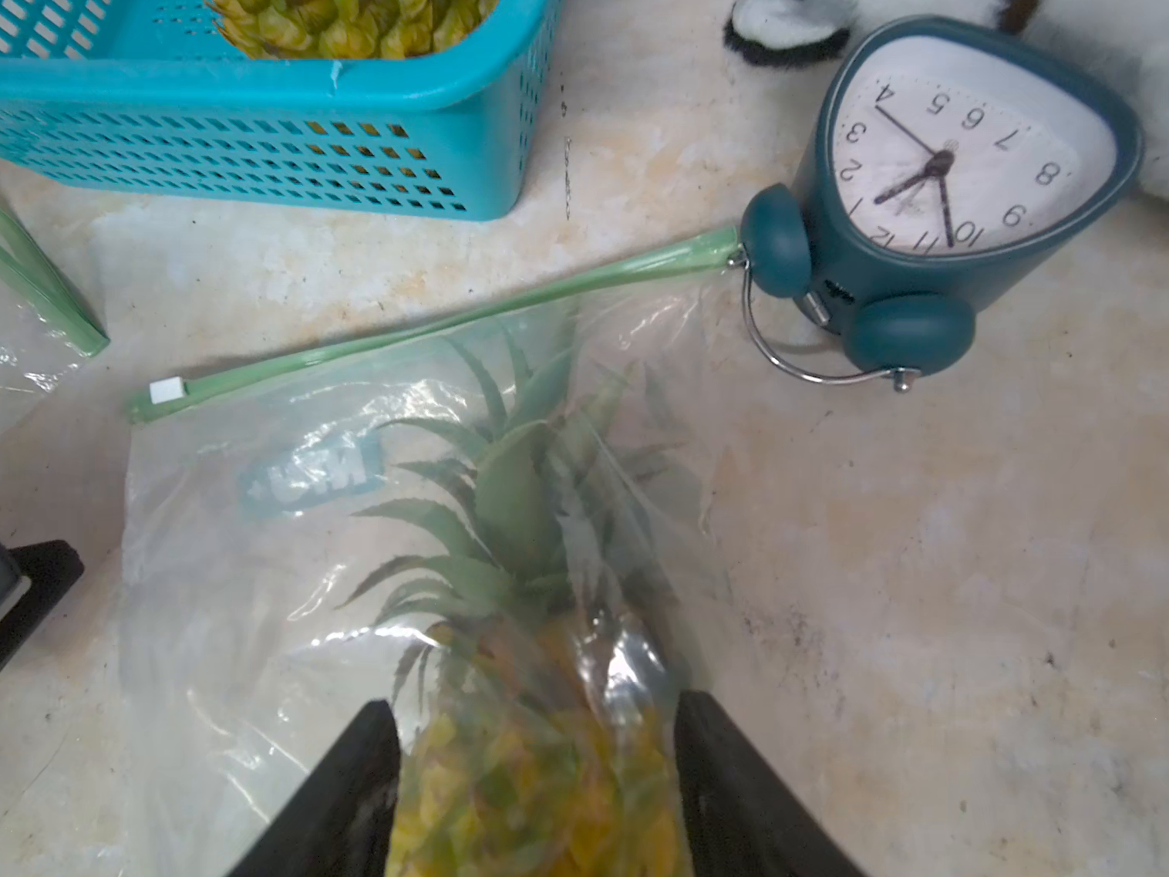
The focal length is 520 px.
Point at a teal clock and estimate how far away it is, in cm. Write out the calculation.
Location: (976, 150)
Edge pixels: (822, 108), (1005, 290)
Apparent size = √((1005 − 822)² + (290 − 108)²) = 258 px
Actual size ≈ 8.0 cm
Distance from the camera = focal length × actual size ÷ apparent size = 520 × 8.0 ÷ 258 = 16.1 cm
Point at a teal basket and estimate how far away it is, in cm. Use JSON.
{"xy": [102, 89], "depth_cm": 16.8}
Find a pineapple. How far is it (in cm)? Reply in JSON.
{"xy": [493, 817], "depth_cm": 10.9}
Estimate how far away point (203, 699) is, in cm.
22.2
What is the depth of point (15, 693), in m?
0.240
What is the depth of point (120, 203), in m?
0.303
